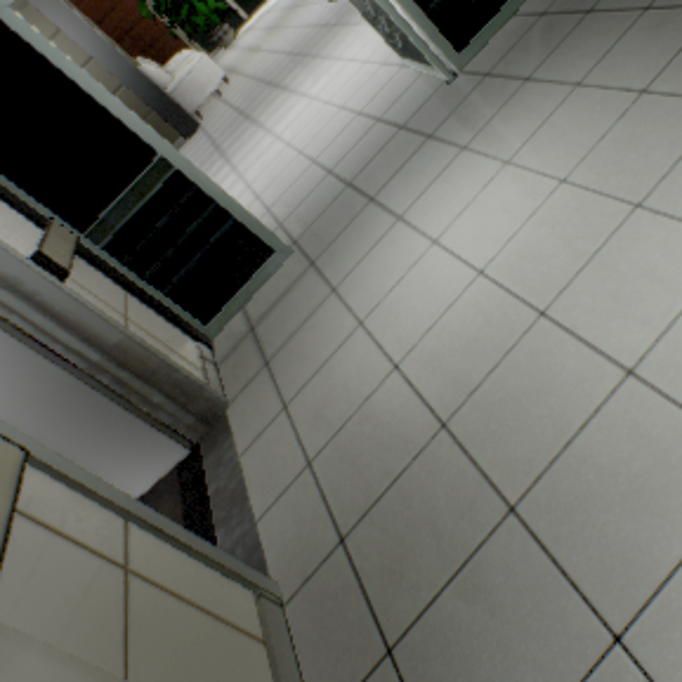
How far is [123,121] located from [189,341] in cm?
128

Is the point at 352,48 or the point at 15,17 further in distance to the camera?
the point at 352,48

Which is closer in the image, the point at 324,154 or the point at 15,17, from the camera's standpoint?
the point at 15,17

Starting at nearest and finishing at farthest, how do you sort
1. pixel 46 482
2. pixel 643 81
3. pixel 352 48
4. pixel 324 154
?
pixel 46 482 < pixel 643 81 < pixel 324 154 < pixel 352 48

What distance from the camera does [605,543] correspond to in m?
1.83

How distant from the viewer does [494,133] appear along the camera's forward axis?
143 inches

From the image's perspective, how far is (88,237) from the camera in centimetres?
440

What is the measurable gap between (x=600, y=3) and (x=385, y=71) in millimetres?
2389

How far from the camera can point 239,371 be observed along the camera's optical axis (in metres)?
4.17

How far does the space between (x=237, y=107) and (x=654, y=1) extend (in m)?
7.25

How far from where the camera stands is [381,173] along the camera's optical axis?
14.6 feet

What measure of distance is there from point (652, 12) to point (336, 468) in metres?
2.45

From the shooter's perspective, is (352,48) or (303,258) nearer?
(303,258)

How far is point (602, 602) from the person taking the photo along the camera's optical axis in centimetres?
175

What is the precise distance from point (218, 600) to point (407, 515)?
0.60 metres

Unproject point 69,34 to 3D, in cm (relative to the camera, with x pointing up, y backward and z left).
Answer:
(410, -1004, 353)

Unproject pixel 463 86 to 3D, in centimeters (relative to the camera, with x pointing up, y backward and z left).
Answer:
(155, -435, -75)

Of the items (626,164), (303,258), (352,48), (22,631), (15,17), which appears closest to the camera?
(22,631)

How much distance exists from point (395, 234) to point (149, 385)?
4.53ft

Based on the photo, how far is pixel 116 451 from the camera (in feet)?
12.9

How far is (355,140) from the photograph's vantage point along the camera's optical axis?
5.23m

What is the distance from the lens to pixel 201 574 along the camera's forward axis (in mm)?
2484

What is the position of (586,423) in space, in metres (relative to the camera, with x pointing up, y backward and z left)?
(-0.22, -2.08, -0.69)
